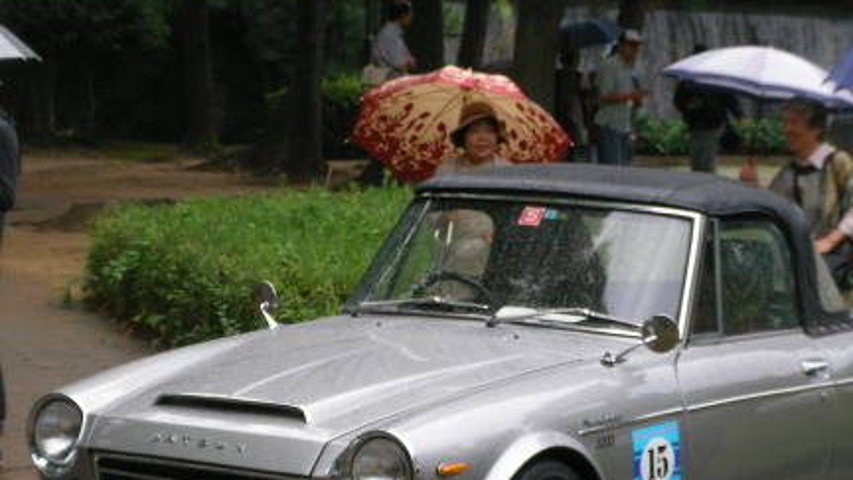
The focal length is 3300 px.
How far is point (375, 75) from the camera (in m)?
29.15
